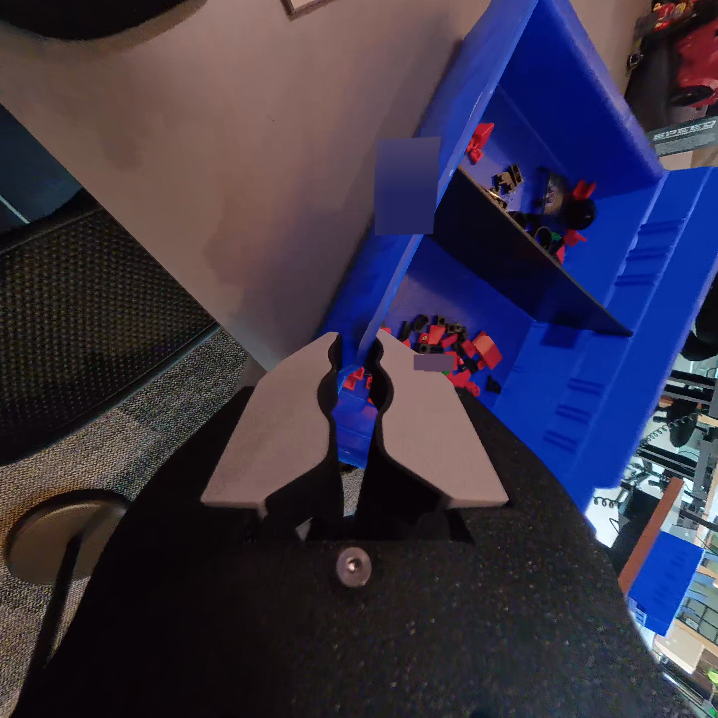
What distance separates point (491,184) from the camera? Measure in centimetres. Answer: I'd estimate 24.2 centimetres.
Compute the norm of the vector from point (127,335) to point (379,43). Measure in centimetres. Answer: They're about 23.1 centimetres apart.
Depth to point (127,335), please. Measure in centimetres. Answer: Point (127,335) sits about 17.9 centimetres away.
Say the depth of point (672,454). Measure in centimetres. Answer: Approximately 296.4 centimetres.
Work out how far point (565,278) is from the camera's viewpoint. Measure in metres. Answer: Depth: 0.200 metres.
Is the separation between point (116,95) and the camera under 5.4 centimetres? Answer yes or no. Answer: No.
